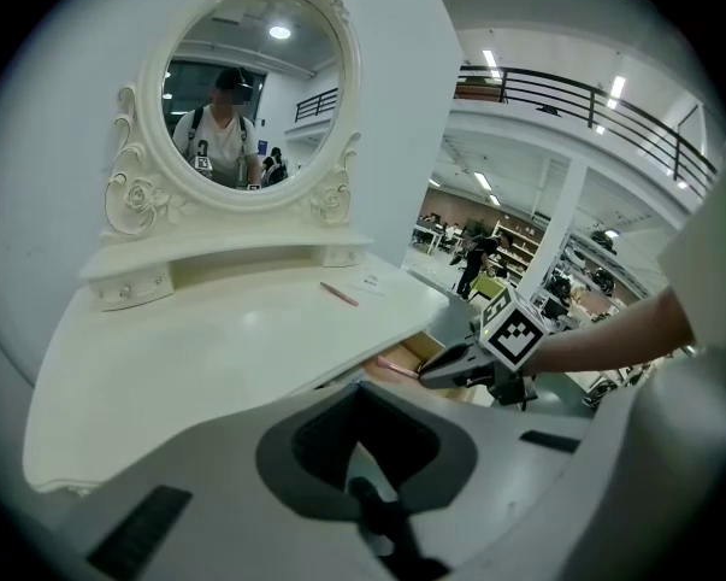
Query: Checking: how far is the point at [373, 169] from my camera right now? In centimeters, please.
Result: around 60.9 cm
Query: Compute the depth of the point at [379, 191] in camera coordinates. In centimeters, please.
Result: around 69.3 cm
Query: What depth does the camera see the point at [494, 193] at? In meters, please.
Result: around 4.111 m
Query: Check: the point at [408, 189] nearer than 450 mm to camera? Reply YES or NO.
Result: NO
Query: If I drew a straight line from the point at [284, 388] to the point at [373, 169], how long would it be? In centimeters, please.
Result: around 72.1 cm
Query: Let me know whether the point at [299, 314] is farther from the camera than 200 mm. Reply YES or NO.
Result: YES
